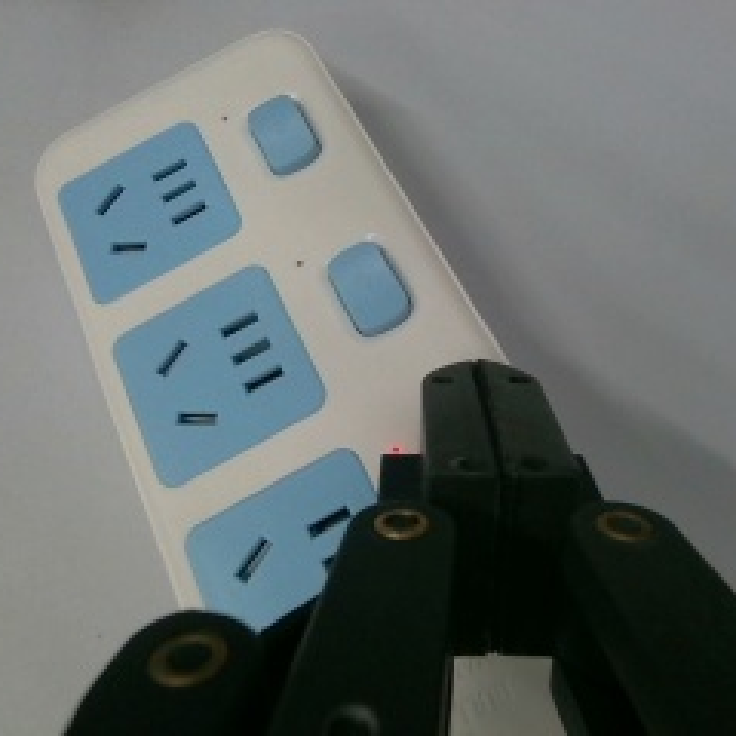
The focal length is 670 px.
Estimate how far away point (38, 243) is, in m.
0.18
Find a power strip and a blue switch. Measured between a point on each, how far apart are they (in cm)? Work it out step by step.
Power strip: at (274, 308), depth ≈ 12.6 cm
Blue switch: at (286, 145), depth ≈ 13.7 cm
Offset in the image plane ≈ 3.4 cm
Depth offset = 13.7 - 12.6 = 1.1 cm
Total distance = sqrt(offset in the image plane^2 + depth offset^2) = sqrt(3.4^2 + 1.1^2) = 3.6 cm
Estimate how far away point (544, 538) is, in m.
0.08
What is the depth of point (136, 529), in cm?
14.7
